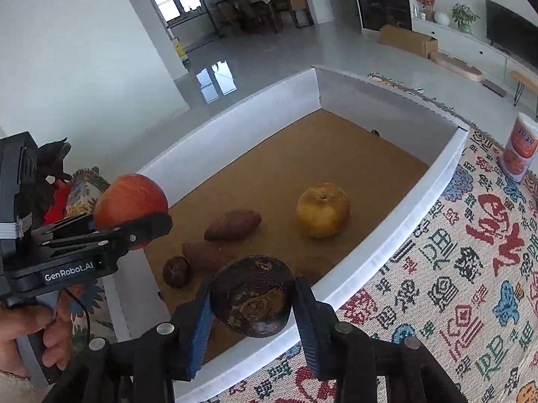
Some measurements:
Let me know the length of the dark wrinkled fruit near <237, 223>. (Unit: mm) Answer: 67 millimeters
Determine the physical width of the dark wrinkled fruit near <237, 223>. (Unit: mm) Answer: 40 millimeters
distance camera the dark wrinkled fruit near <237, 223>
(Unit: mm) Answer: 297 millimeters
